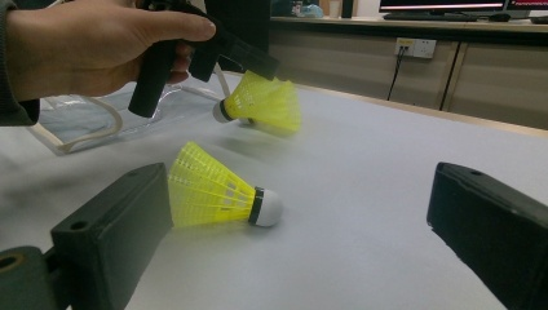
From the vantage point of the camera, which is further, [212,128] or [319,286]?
[212,128]

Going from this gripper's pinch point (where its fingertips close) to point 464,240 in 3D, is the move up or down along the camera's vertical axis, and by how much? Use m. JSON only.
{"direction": "down", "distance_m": 0.018}

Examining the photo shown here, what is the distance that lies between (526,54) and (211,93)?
1319mm

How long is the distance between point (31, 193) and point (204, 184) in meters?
0.179

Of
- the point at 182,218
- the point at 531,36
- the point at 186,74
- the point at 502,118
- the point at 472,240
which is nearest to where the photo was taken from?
the point at 472,240

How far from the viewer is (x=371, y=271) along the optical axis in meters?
0.174

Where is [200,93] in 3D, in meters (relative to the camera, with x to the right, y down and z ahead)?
(-0.128, -0.107, 0.495)

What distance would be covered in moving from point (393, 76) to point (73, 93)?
1.496 metres

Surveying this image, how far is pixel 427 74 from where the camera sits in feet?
4.448

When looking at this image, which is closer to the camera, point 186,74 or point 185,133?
point 186,74

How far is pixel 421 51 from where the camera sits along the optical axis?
4.329ft

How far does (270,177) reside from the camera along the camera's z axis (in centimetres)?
27.0

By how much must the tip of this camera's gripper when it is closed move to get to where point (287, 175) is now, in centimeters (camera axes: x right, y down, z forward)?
(0.5, 1.3, 16.2)

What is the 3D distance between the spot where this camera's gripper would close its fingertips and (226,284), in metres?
0.097

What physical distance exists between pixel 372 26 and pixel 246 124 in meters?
1.311

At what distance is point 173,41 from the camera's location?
0.263 meters

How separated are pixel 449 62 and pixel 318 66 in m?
0.681

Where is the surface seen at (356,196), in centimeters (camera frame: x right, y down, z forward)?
(7.1, 3.7, 24.2)

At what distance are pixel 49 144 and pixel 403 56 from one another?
1.474 m

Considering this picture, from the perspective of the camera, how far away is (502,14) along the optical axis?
1212 mm

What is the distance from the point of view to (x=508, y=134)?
35.0cm

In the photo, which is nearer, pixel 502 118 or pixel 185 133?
pixel 185 133

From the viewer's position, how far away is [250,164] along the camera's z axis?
0.291 metres

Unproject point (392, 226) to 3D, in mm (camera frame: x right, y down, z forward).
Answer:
(89, 54, 210)

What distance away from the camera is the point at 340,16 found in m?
1.714

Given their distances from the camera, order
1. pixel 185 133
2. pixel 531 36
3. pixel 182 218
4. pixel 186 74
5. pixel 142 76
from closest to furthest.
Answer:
pixel 182 218 < pixel 142 76 < pixel 186 74 < pixel 185 133 < pixel 531 36

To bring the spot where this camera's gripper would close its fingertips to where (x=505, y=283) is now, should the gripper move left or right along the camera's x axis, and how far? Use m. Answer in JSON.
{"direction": "right", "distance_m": 0.047}
